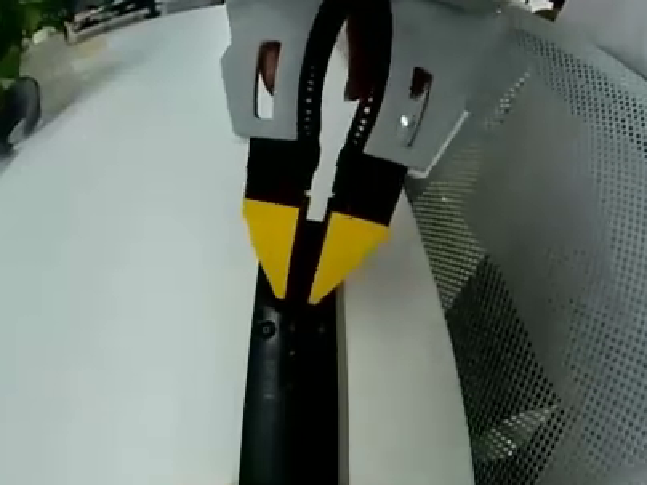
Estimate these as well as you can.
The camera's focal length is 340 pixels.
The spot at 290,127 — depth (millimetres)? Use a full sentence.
The z-distance from the camera to the spot at 290,127 is 106 millimetres.
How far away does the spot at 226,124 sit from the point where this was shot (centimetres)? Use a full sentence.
The spot at 226,124 is at a depth of 28.5 centimetres.
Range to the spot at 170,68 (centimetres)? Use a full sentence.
The camera sees the spot at 170,68 at a depth of 43.1 centimetres.
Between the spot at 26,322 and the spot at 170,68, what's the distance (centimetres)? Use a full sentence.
The real-world distance between the spot at 26,322 and the spot at 170,68 is approximately 43.0 centimetres.
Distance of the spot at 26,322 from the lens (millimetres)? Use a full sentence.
The spot at 26,322 appears at a camera distance of 143 millimetres.
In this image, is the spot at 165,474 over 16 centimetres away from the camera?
no
